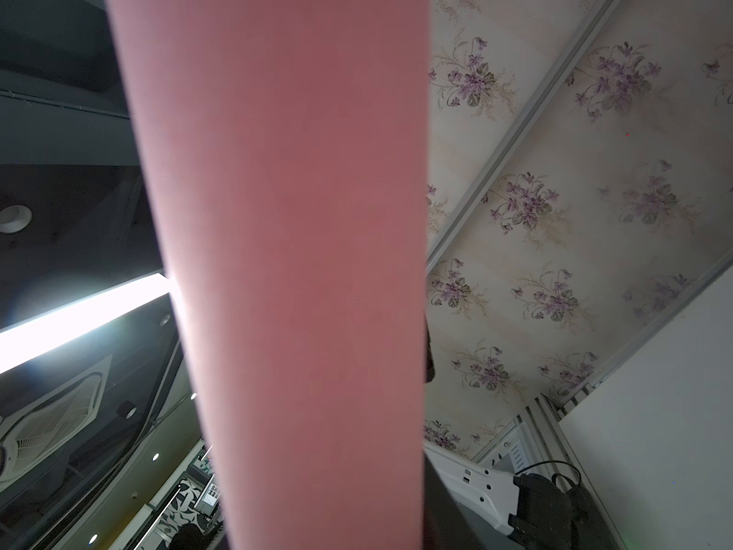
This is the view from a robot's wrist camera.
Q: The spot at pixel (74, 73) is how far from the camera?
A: Approx. 1943 mm
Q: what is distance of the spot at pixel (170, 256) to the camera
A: Approx. 59 mm
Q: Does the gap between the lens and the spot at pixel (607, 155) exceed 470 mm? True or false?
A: True
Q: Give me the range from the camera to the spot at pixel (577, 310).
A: Approx. 687 mm
